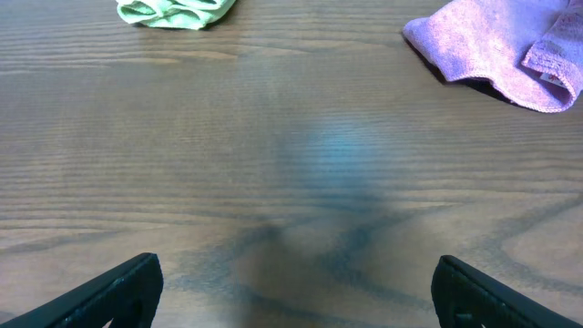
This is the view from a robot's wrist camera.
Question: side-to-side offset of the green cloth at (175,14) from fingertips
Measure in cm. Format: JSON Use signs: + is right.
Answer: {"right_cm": -12.8}

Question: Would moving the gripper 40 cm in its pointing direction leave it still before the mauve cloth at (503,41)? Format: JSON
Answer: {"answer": false}

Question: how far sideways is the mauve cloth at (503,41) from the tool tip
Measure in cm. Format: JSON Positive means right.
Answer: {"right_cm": 21.5}

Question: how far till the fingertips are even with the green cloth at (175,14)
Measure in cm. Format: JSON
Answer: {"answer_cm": 28.6}

